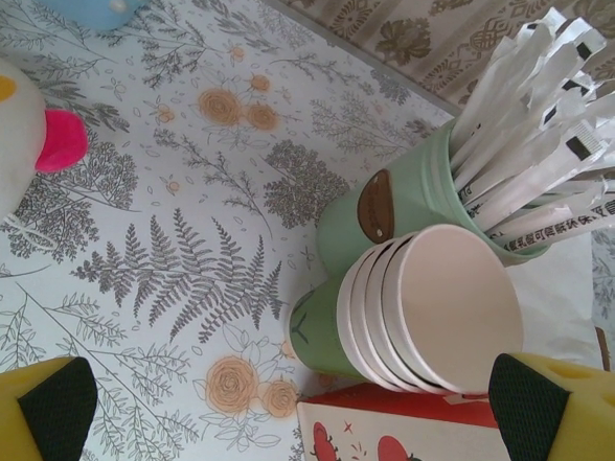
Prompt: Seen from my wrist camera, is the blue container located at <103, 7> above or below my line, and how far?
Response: 3.4 in up

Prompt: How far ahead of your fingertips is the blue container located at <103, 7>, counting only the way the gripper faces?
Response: 11.3 in

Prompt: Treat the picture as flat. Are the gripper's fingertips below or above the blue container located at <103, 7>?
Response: below

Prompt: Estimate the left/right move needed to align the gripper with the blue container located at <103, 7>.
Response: 5.6 in left

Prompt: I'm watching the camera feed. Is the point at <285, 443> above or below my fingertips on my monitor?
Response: below

